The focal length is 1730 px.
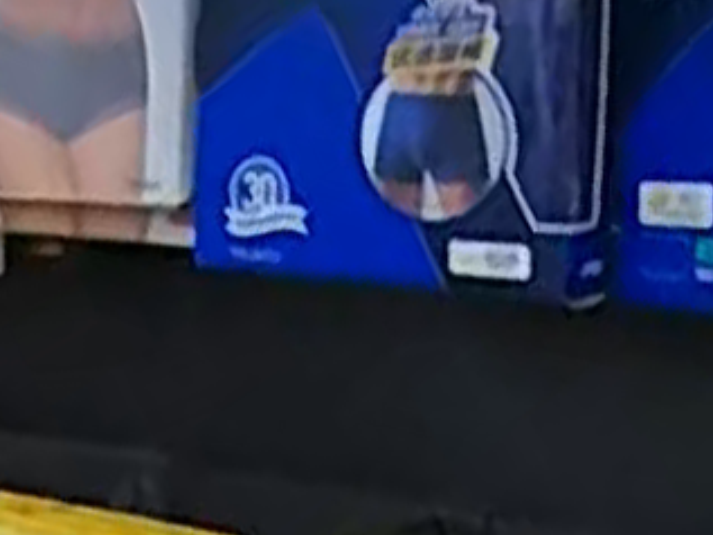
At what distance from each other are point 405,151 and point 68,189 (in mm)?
133

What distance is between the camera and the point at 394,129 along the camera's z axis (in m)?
0.507

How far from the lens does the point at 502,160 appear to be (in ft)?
1.618

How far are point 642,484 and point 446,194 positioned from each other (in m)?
0.194

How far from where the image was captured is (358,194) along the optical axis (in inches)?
20.38

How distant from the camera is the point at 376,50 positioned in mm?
504

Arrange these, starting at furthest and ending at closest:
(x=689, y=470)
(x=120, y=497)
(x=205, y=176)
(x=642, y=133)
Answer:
(x=120, y=497), (x=689, y=470), (x=205, y=176), (x=642, y=133)

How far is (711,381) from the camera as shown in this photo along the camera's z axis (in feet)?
2.132

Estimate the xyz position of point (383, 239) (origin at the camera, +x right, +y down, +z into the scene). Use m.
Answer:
(0.008, -0.008, 0.516)

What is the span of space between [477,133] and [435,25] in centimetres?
3.3

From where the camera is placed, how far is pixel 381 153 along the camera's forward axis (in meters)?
0.507

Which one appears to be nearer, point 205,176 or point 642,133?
point 642,133

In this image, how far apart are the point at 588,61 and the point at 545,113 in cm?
1.9

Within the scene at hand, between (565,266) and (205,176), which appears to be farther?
(205,176)

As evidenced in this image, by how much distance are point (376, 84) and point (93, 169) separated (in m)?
0.118

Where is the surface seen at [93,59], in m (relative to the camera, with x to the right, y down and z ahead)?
(-0.088, -0.069, 0.570)

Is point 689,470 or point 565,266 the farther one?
point 689,470

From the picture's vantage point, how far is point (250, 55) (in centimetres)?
53.1

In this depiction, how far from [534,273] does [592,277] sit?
0.020 meters

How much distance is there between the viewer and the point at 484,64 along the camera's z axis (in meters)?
0.492

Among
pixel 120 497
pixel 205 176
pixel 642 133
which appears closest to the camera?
pixel 642 133

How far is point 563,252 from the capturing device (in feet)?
1.626

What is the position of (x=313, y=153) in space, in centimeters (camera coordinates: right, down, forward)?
(-1.3, -3.4, 52.2)
